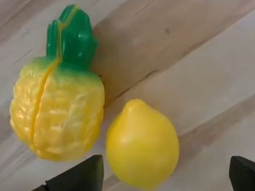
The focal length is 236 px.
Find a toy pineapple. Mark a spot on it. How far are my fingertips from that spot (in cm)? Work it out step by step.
Where the fingertips would meet: pixel (167, 165), depth ≈ 11.0 cm
Toy pineapple: pixel (58, 108), depth ≈ 13.2 cm
Ahead = object depth - fingertip depth = 13.2 - 11.0 = 2.2 cm
Right of the fingertips ≈ -5.9 cm
Down from the fingertips ≈ -2.8 cm
Distance = sqrt(ahead^2 + right^2 + down^2) = sqrt(2.2^2 + (-5.9)^2 + (-2.8)^2) = 6.9 cm
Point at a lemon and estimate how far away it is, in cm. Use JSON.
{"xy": [142, 145], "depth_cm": 13.9}
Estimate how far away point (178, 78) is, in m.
0.186
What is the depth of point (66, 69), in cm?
13.4
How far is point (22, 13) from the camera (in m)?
0.160
